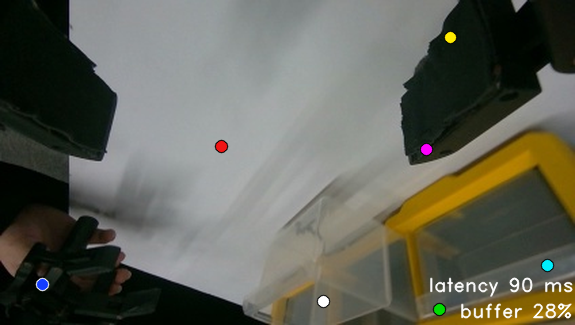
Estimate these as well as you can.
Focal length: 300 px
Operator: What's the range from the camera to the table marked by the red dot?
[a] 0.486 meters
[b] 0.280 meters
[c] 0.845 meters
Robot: b
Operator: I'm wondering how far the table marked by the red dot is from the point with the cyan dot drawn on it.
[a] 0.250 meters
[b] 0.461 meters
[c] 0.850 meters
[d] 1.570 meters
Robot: a
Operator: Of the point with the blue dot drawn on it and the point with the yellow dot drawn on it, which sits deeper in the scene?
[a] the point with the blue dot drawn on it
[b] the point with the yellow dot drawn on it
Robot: a
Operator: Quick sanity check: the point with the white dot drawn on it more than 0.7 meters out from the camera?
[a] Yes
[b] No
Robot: b
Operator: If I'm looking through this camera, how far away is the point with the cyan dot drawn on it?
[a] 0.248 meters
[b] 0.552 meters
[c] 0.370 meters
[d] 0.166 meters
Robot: d
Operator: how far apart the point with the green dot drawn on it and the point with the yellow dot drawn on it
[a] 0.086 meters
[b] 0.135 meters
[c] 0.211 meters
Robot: c
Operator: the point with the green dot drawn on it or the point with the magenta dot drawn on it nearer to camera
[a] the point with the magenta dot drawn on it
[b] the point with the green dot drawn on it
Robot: a
